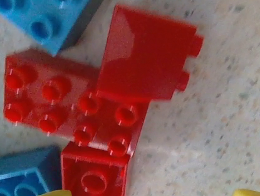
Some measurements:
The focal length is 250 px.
Say how far the upturned red brick at [96, 195] is from the spot at [41, 165].
approximately 3.1 cm

depth of the upturned red brick at [96, 195]
approximately 12.3 cm

So how far away from us is the spot at [182, 147] in this picture?
approximately 12.8 cm

How far apart are the spot at [106, 121] and the spot at [56, 177] in real space, point to point?
approximately 5.0 cm

